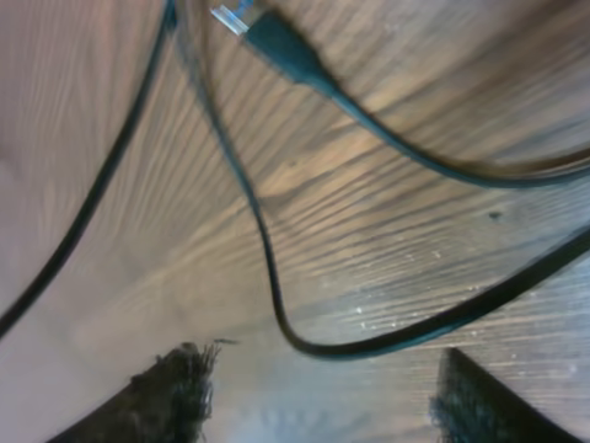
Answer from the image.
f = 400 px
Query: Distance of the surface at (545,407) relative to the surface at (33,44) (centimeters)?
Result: 35.4 cm.
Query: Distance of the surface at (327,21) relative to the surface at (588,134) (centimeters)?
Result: 9.1 cm.
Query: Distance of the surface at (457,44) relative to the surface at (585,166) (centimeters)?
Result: 5.3 cm.
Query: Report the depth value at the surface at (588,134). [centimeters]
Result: 10.7 cm.
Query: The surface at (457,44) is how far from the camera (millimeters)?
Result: 116 mm.
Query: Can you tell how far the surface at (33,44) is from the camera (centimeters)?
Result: 26.6 cm.
